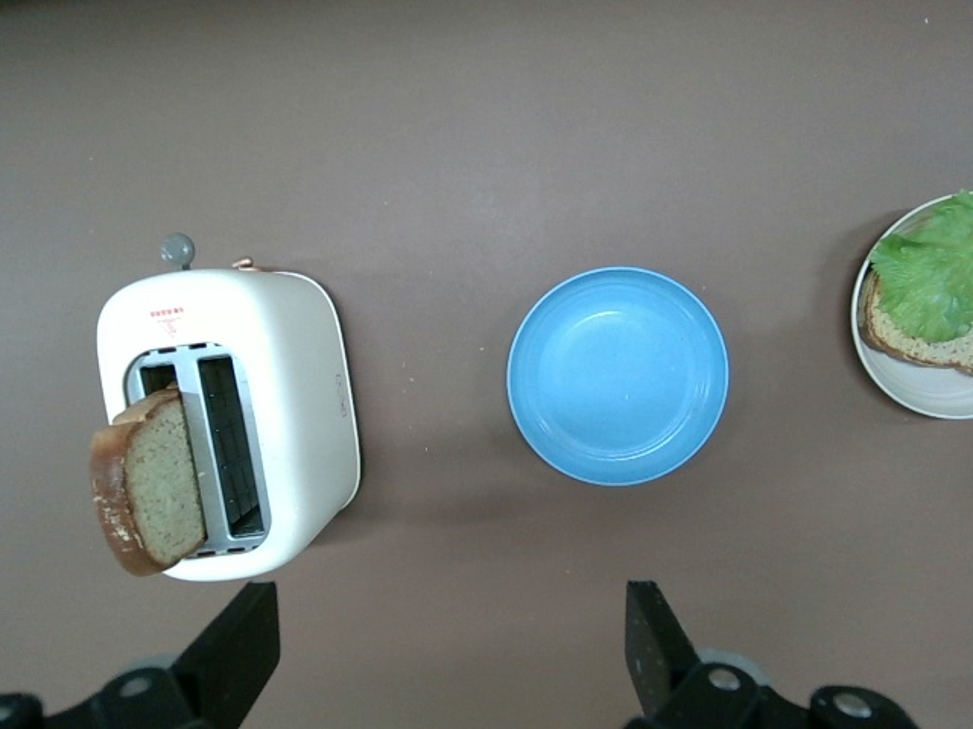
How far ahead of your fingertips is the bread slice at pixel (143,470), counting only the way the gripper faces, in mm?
191 mm.

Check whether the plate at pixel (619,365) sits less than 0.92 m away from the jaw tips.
Yes.

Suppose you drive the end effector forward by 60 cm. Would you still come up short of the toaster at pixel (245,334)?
No.

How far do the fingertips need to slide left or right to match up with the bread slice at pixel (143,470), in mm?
Left: 202 mm.

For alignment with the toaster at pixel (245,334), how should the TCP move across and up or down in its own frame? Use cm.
Left: 15.7 cm and up: 6.6 cm.

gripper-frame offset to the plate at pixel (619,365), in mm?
Right: 128 mm, up: 34 mm and forward: 386 mm.

